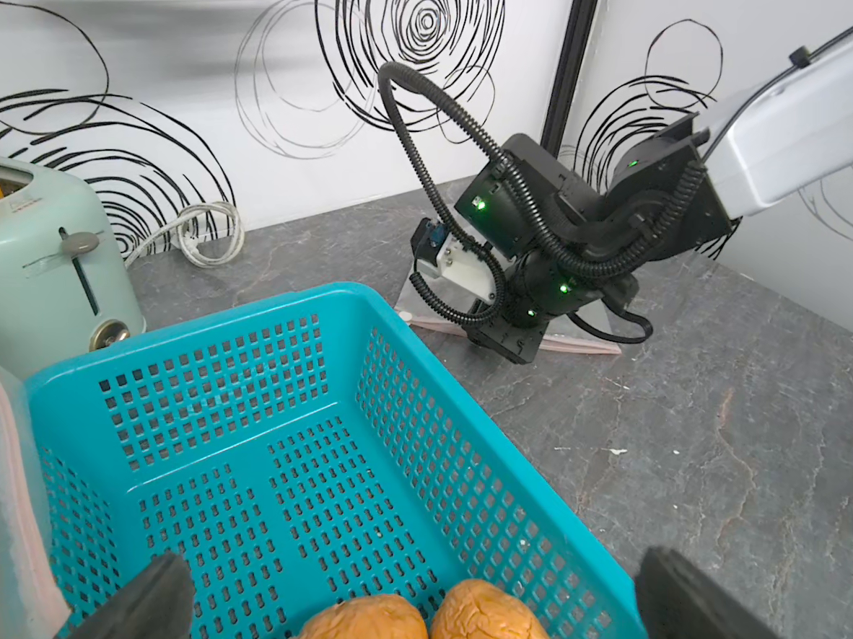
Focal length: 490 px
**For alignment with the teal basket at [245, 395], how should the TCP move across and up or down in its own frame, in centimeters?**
13.6cm left, then 15.5cm down

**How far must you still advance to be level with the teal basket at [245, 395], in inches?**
10.5in

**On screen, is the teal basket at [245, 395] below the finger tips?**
no

